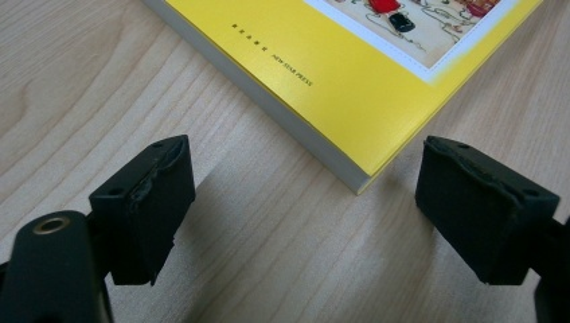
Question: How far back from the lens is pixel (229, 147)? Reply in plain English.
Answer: The estimated depth of pixel (229, 147) from the camera is 110 mm.

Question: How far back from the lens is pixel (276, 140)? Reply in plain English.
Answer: The estimated depth of pixel (276, 140) from the camera is 111 mm.

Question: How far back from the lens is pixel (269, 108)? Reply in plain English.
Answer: The estimated depth of pixel (269, 108) from the camera is 112 mm.

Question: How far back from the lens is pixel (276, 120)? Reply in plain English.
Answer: The estimated depth of pixel (276, 120) from the camera is 115 mm.

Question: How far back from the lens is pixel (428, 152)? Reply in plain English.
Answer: The estimated depth of pixel (428, 152) from the camera is 85 mm.

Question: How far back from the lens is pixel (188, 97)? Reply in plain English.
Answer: The estimated depth of pixel (188, 97) from the camera is 119 mm.

